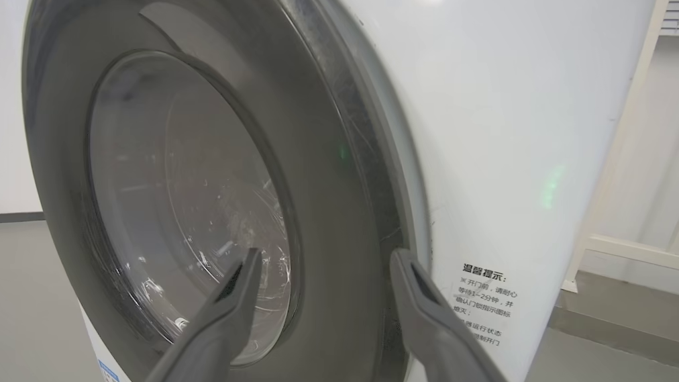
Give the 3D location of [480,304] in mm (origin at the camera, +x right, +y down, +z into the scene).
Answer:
(81, 66, 189)

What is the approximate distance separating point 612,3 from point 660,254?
1032 mm

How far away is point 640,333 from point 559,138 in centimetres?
100.9

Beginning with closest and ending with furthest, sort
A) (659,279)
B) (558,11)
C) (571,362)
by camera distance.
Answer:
1. (558,11)
2. (571,362)
3. (659,279)

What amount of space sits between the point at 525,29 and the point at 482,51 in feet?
0.059

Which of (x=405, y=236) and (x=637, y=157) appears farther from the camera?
(x=637, y=157)

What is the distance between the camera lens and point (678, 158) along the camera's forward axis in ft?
2.664

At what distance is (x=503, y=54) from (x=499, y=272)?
0.109 metres

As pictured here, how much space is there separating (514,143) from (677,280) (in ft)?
4.113

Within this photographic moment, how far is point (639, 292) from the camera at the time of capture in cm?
95.4

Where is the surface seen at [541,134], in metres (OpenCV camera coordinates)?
(0.092, -0.025, 0.161)

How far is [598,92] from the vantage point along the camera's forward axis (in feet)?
0.486

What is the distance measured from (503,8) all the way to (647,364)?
3.506 feet

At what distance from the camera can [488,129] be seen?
17.1cm

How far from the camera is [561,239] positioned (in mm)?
165

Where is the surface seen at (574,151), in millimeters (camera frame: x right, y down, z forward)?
(105, -17, 156)

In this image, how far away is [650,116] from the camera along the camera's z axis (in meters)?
0.839

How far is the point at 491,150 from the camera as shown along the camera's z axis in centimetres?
17.2

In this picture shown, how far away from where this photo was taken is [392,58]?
18.8 cm

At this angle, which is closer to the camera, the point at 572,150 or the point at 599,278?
the point at 572,150

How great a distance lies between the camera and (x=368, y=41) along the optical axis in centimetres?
19.2

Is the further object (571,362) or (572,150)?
(571,362)

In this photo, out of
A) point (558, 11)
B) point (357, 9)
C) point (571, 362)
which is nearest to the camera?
point (558, 11)
